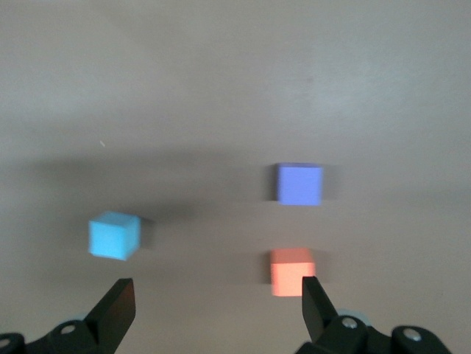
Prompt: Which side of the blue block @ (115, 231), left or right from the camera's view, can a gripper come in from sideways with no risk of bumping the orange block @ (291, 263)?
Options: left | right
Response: left

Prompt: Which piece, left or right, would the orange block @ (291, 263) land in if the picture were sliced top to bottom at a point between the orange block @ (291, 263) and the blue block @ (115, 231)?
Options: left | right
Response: right

